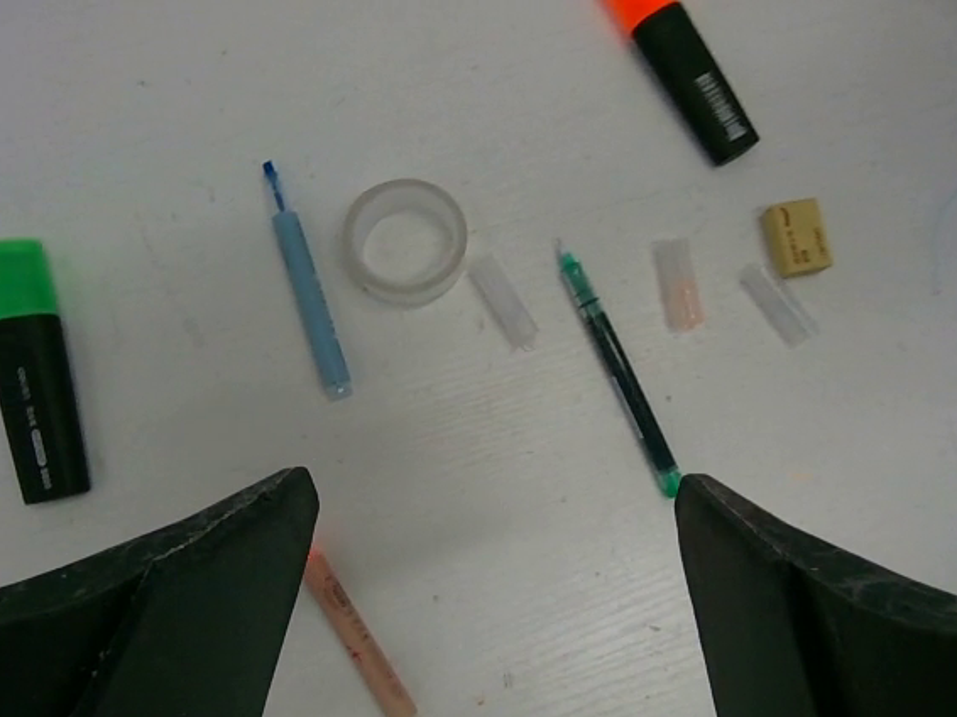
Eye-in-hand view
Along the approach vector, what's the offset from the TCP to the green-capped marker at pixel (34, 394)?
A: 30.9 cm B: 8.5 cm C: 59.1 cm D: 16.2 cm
B

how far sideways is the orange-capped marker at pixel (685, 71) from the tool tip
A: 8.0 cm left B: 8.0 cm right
B

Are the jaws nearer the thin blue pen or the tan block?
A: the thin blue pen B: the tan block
A

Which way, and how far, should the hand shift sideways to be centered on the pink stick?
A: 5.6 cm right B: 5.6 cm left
B

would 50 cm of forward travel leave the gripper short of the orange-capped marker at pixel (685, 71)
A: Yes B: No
B

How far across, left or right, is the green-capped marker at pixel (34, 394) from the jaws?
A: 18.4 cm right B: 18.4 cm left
B

